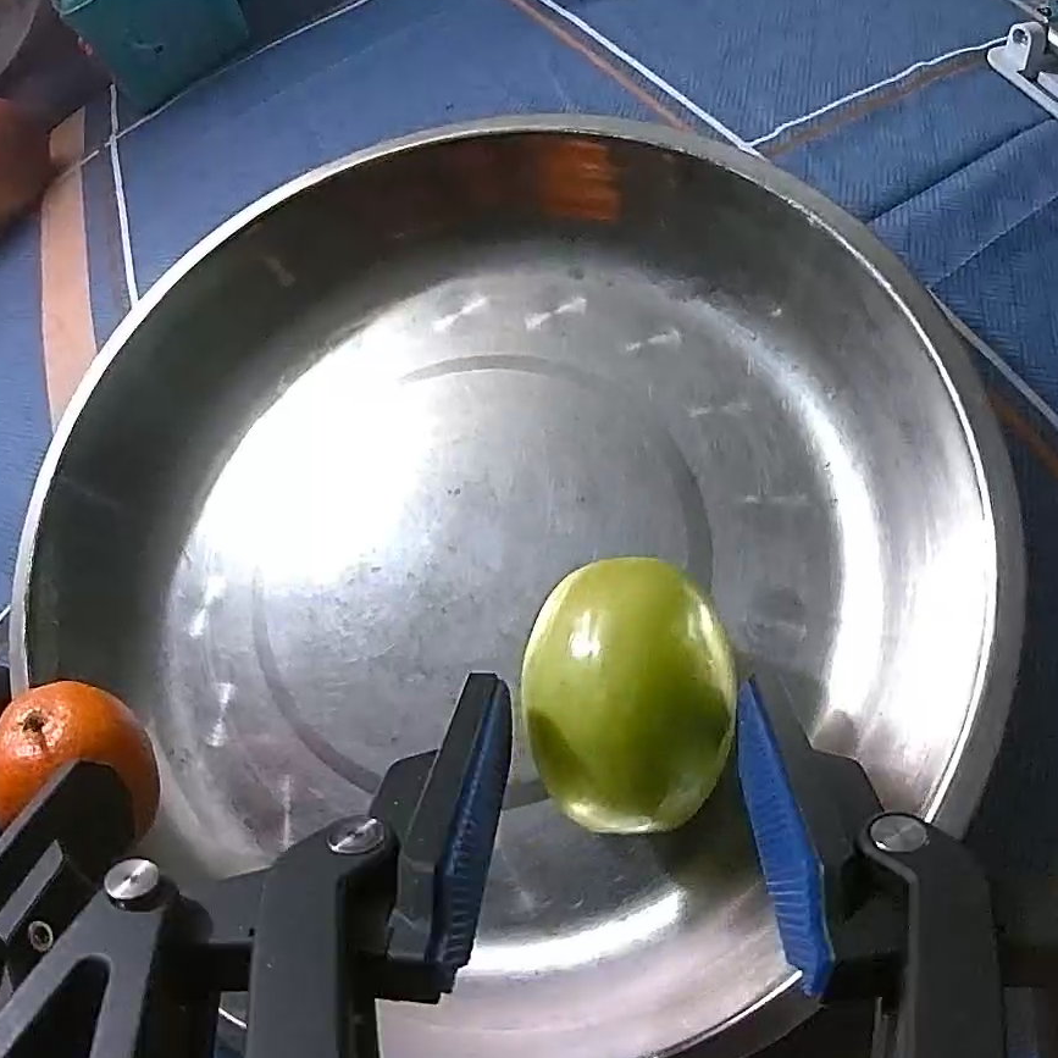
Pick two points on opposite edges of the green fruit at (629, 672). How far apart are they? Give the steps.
Real size ≈ 4.8 cm
Opposite edges: (629, 558), (629, 832)
Size in the image = 832 - 558 = 274 px
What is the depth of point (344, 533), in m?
0.177
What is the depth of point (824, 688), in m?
0.149
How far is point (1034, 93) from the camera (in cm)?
22.2
